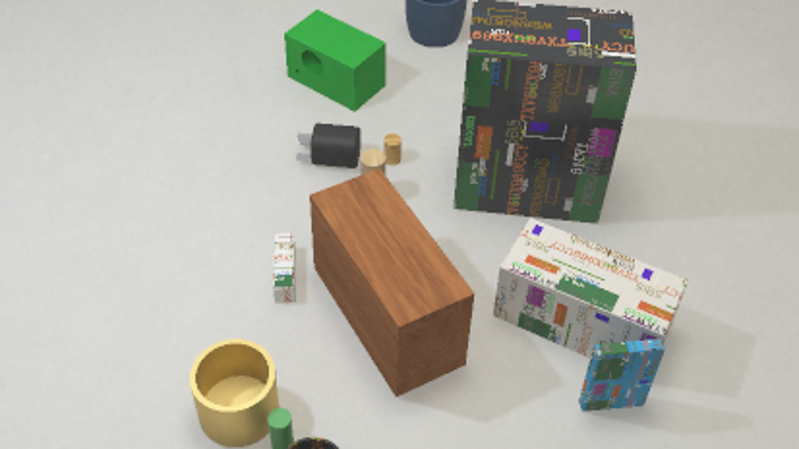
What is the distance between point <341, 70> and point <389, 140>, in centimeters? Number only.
10.0

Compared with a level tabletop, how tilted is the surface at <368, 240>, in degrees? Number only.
0

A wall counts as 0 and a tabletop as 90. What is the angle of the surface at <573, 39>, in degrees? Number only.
90

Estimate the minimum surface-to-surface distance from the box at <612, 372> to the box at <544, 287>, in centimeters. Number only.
1.4

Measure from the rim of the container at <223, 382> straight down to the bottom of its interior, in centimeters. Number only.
4.7

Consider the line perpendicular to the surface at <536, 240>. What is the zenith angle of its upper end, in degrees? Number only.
0

